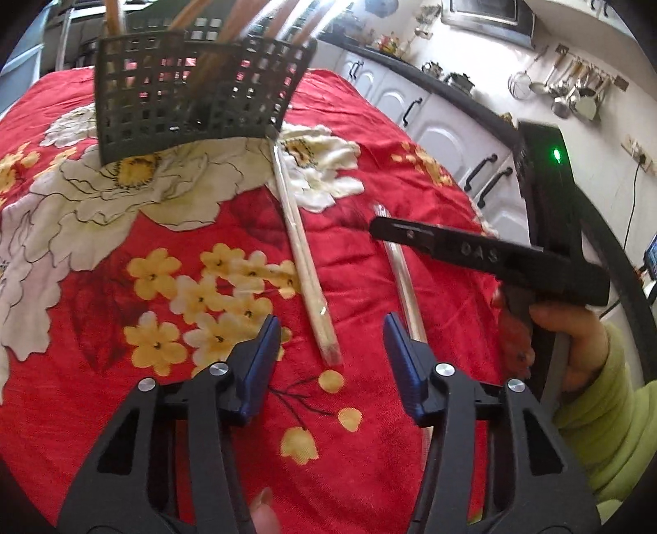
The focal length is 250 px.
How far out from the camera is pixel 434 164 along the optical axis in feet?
1.188

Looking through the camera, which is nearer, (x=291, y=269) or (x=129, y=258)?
(x=129, y=258)

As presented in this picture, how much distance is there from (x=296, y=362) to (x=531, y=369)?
0.151 m

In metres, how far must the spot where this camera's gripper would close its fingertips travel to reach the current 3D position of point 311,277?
0.029

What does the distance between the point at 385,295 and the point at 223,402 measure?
11.8 cm

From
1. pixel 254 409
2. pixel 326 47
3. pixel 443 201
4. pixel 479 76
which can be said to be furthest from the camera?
pixel 326 47

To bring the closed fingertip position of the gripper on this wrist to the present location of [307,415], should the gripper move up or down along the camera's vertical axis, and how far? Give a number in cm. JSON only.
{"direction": "down", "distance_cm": 3.4}

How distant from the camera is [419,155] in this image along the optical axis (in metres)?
0.352

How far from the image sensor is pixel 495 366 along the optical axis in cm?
15.4

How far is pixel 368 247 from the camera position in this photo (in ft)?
0.582

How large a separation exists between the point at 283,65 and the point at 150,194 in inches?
5.84

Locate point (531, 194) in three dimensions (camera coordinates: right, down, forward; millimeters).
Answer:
(108, -36, 99)

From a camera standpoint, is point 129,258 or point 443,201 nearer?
point 129,258

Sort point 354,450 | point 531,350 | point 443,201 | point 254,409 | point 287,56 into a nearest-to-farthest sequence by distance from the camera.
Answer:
point 254,409 → point 354,450 → point 531,350 → point 287,56 → point 443,201

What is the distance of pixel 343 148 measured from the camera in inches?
10.12

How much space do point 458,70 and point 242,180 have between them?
5.508ft

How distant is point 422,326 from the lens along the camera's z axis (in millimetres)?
149

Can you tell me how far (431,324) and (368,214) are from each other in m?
0.100

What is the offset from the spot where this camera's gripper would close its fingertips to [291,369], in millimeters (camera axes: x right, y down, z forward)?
(-17, 15, -20)

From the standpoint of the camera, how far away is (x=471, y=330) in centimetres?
16.7

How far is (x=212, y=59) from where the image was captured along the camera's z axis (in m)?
0.125

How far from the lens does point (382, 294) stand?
157mm

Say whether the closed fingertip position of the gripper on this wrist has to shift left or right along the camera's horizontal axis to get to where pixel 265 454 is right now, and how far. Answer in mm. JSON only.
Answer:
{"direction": "left", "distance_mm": 26}

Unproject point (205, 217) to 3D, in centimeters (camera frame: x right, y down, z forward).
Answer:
(-7.2, -2.6, 13.6)

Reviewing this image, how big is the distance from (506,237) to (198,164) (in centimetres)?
52.6

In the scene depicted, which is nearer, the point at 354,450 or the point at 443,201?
the point at 354,450

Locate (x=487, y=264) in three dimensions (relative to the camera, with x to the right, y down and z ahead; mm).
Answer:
(74, 1, 101)
